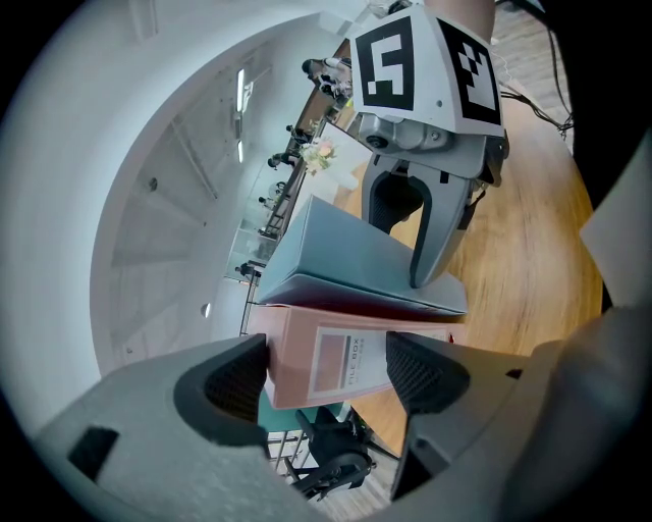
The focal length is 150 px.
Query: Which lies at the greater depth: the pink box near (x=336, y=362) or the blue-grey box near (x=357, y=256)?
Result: the blue-grey box
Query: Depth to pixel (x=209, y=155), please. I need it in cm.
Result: 319.6 centimeters
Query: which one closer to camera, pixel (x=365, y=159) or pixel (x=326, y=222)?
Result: pixel (x=326, y=222)
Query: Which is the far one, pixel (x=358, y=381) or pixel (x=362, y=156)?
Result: pixel (x=362, y=156)
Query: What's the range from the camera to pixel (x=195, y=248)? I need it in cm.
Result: 440.0 centimeters
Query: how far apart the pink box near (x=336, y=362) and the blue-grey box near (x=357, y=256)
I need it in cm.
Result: 6.5 centimeters
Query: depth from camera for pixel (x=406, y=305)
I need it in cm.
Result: 12.2 centimeters
